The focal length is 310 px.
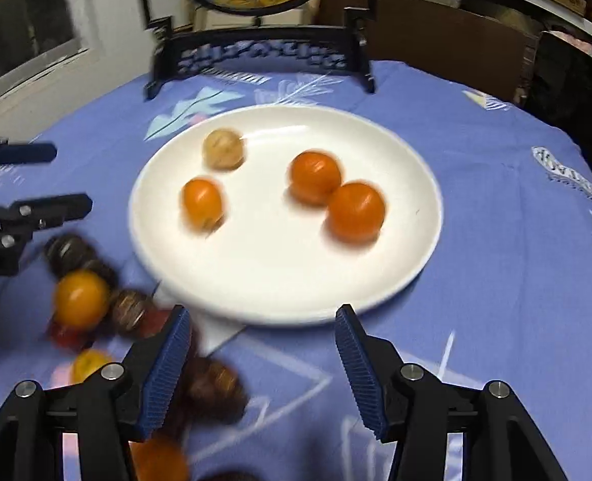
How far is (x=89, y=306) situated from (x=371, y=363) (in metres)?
0.158

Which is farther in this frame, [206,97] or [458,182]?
[206,97]

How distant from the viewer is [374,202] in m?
0.214

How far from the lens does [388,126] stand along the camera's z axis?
14.89 inches

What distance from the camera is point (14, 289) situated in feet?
0.639

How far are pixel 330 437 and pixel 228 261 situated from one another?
138 millimetres

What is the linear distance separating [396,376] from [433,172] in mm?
285

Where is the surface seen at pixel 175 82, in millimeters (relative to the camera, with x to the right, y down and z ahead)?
(-216, -290, 490)

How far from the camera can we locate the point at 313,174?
23.8 centimetres

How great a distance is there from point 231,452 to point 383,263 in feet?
0.524

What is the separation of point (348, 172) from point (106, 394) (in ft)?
0.895

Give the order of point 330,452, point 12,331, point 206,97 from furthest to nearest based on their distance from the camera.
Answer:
point 206,97
point 12,331
point 330,452

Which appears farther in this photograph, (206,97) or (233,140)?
(206,97)

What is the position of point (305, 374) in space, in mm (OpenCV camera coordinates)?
(7, 80, 176)

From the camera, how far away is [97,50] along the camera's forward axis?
0.971 meters

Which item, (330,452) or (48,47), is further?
(48,47)

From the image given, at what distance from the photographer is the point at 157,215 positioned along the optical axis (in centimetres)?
23.7

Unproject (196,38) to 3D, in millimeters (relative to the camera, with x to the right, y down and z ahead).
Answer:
(-164, -351, 442)

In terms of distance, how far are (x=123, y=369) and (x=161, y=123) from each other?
1.287ft

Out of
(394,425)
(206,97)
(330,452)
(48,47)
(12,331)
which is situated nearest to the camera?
(394,425)

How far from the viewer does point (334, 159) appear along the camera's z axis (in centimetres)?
24.5

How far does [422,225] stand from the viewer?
230mm

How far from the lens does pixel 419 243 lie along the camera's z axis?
213 millimetres
